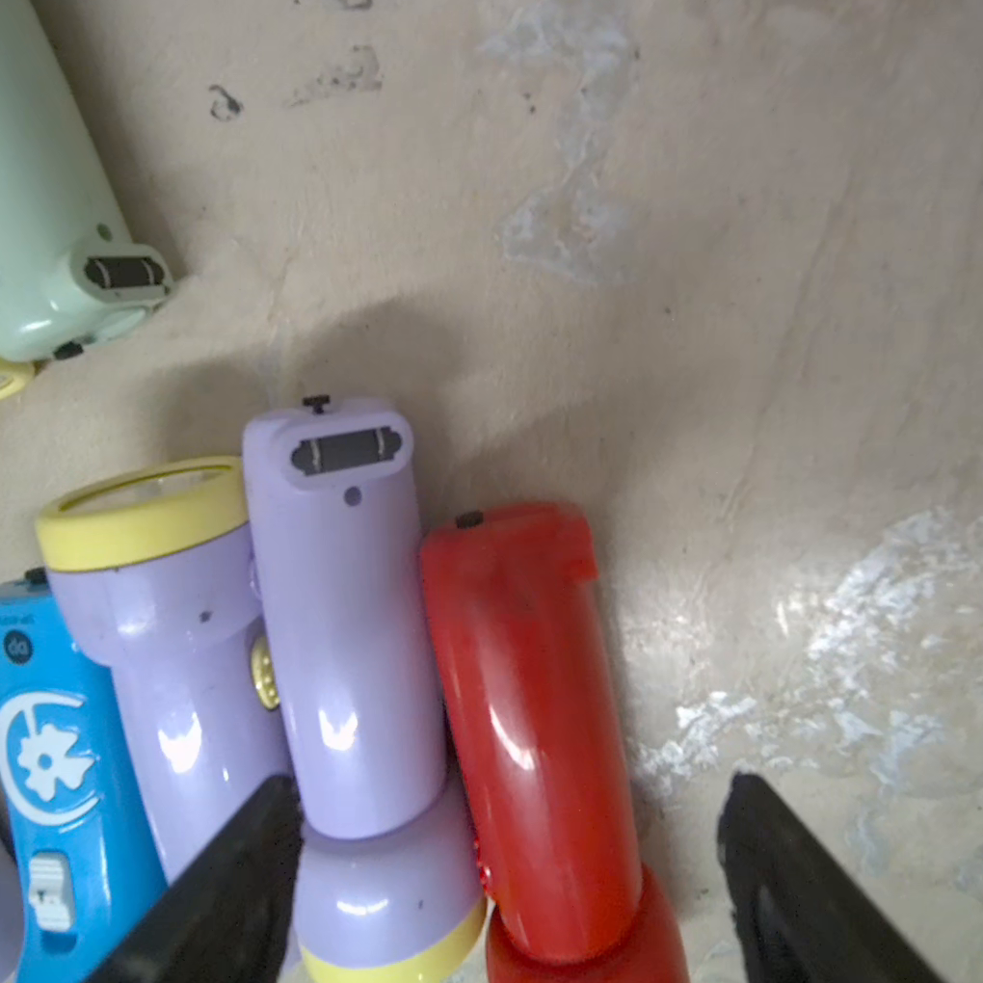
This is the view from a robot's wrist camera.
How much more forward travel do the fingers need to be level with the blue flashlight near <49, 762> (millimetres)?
~49 mm.
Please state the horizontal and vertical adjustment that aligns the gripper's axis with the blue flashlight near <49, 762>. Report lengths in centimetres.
Left 11.7 cm, down 4.8 cm.
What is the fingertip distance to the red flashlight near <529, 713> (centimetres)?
~3.3 cm.
